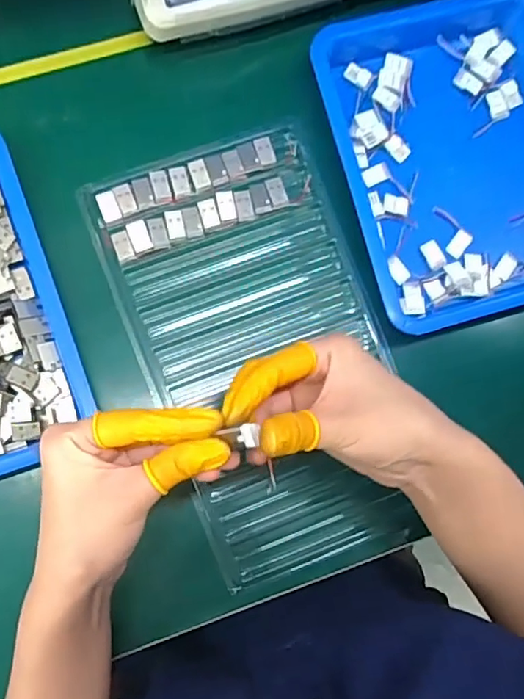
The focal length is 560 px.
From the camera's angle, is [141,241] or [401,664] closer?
[401,664]

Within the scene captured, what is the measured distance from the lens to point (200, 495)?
367 mm

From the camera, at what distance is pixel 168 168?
1.319ft

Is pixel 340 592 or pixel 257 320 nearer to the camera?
pixel 340 592

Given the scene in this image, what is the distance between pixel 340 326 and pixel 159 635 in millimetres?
246

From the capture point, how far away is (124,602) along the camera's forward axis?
341mm

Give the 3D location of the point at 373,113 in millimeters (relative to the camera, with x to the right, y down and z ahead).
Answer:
(76, -160, 436)

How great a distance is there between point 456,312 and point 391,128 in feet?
0.457

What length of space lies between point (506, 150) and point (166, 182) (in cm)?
25.1

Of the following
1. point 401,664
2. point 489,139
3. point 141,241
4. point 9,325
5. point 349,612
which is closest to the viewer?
point 401,664

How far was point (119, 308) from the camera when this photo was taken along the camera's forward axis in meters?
0.384

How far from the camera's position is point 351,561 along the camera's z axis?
37.5 centimetres

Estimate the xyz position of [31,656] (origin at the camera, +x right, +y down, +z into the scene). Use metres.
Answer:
(-0.120, 0.159, 0.259)

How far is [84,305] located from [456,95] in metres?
0.309

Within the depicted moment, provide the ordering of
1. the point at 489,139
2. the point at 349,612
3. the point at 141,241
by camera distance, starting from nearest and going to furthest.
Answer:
the point at 349,612 → the point at 141,241 → the point at 489,139

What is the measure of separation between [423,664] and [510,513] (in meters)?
0.106

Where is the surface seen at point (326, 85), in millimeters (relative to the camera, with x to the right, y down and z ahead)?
(41, -173, 420)

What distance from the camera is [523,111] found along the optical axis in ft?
1.527

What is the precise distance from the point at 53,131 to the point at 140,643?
35.4 centimetres

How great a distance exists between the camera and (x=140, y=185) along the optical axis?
0.396m

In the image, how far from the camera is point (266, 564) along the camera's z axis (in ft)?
1.199

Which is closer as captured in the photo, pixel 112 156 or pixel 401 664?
pixel 401 664

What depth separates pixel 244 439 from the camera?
10.42 inches
